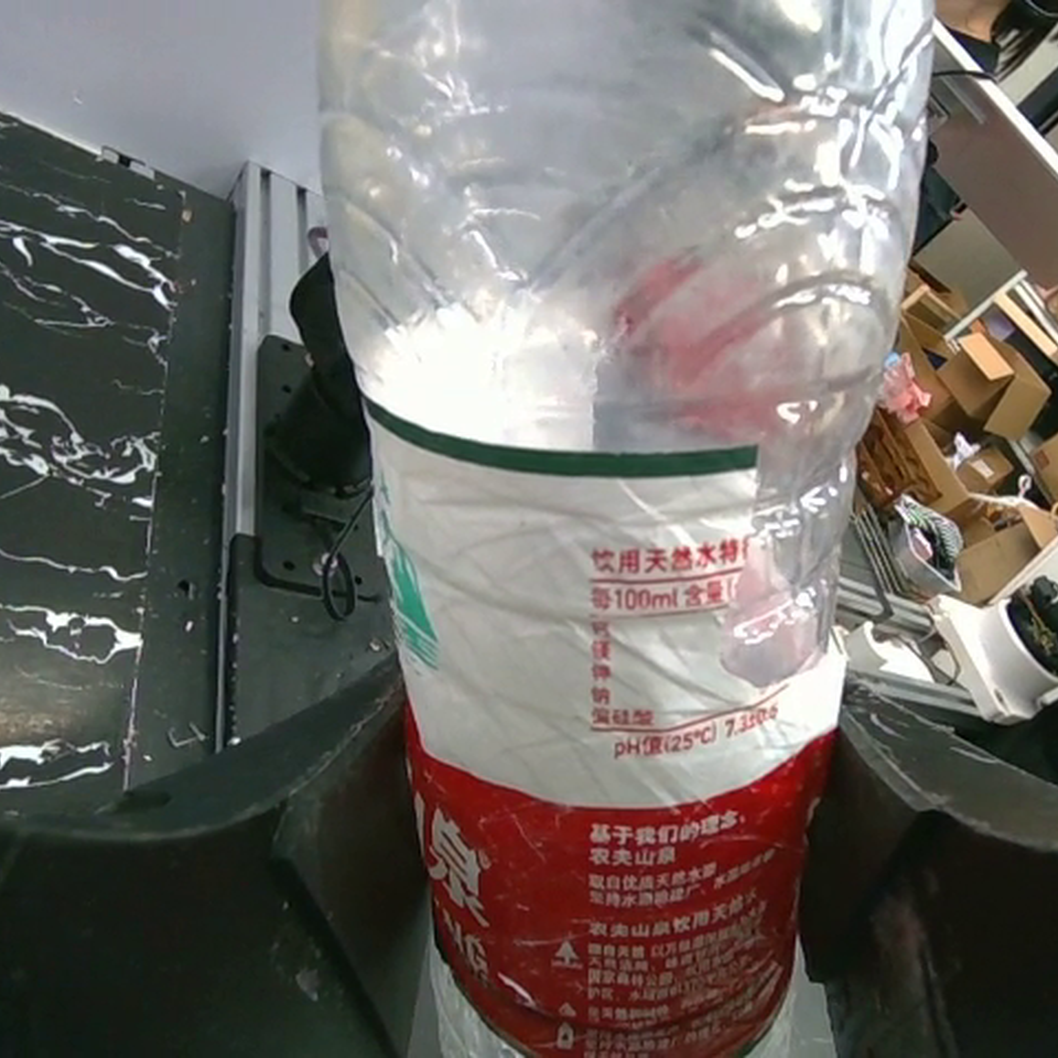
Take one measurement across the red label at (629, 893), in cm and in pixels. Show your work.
Actual size ≈ 4.2 cm
Opposite edges: (434, 882), (794, 903)
Size in pixels = √((794 - 434)² + (903 - 882)²) = 361 px
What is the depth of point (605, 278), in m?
0.068
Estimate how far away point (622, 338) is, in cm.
7.0
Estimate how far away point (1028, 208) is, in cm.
84.7
